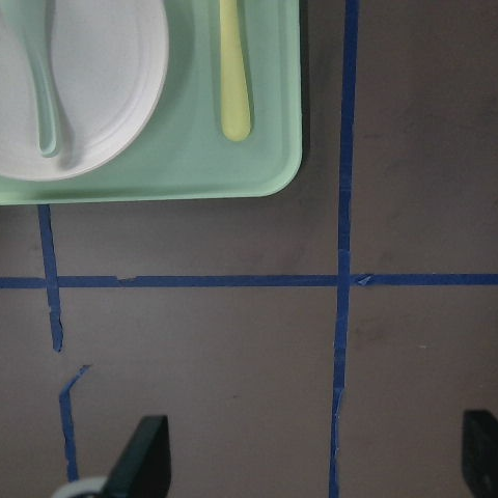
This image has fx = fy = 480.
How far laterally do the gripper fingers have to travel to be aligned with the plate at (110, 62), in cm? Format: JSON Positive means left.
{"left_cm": 13.7}
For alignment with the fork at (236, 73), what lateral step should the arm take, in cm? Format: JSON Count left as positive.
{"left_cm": 4.4}
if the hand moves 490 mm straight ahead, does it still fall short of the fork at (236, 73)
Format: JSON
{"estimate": false}
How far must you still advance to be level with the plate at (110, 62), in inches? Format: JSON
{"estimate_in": 8.4}
